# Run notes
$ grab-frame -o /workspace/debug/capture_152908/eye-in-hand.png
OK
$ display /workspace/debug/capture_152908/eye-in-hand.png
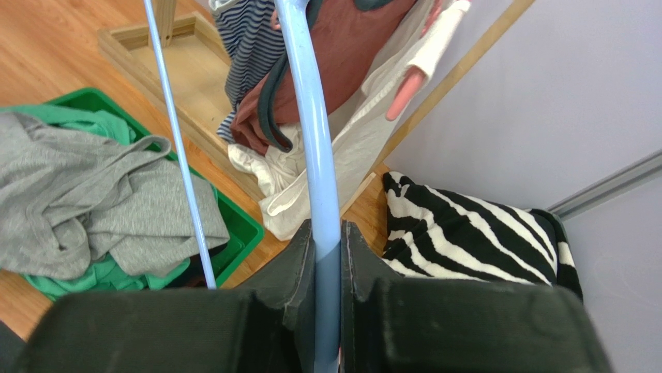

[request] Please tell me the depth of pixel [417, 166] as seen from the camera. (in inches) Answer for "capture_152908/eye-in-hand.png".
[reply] 32.4
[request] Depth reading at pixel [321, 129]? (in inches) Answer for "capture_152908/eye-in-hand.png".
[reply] 4.6
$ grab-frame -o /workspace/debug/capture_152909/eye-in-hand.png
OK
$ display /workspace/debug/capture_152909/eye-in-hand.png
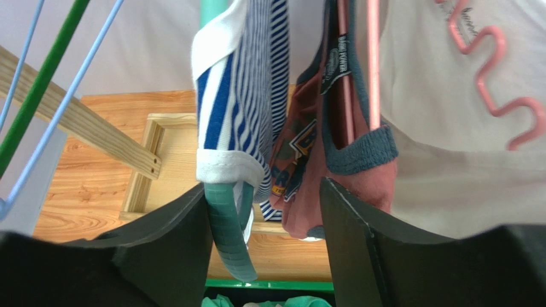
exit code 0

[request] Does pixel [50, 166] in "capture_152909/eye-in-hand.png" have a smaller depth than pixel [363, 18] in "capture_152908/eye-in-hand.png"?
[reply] No
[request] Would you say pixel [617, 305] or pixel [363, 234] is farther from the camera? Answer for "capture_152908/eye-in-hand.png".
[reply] pixel [363, 234]
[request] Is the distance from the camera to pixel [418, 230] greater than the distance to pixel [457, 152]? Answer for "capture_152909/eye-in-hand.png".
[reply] No
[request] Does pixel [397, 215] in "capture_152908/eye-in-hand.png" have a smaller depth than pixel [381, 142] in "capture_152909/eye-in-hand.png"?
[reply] No
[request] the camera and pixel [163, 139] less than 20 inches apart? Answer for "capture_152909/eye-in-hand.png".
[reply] No
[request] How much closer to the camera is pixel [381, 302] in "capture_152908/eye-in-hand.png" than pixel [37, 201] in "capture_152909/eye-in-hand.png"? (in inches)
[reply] 24.0
